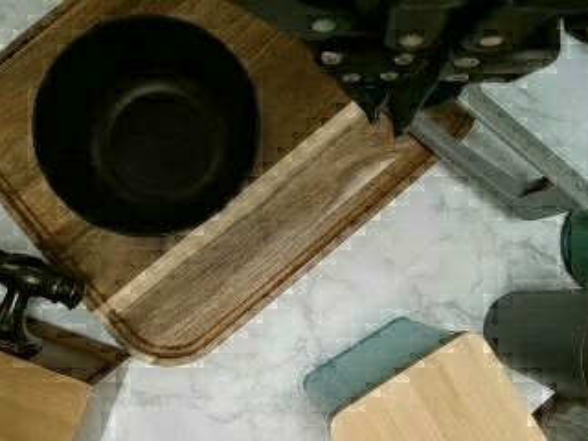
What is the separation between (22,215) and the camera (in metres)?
0.47

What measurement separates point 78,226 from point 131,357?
120mm

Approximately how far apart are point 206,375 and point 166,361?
1.59 inches

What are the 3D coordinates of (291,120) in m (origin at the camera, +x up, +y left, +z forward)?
(0.088, 0.002, 0.499)

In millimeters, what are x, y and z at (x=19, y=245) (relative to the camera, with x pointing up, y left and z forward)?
(-21, 236, 484)

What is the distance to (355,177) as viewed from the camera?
50.2 centimetres

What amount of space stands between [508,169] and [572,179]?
73 millimetres

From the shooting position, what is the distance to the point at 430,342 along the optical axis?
41.0 centimetres

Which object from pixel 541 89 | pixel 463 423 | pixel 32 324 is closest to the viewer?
pixel 463 423

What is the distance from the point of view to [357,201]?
0.50 meters

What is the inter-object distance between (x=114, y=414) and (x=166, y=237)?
0.515 feet

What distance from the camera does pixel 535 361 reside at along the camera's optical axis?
1.340 feet

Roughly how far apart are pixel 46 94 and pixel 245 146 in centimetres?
15.4

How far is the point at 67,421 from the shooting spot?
14.09 inches

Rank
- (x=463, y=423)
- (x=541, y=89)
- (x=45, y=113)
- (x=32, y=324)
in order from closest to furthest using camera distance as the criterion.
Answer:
(x=463, y=423) → (x=45, y=113) → (x=32, y=324) → (x=541, y=89)

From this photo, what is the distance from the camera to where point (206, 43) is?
43.6 cm

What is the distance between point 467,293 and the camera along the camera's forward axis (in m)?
0.52

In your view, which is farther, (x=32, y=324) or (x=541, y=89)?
(x=541, y=89)

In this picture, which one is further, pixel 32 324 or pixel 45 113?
pixel 32 324

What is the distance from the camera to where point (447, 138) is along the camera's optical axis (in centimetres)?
48.8

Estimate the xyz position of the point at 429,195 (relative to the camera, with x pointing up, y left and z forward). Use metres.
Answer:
(0.023, -0.123, 0.521)

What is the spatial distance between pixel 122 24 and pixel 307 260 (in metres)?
0.24

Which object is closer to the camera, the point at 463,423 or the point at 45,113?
the point at 463,423
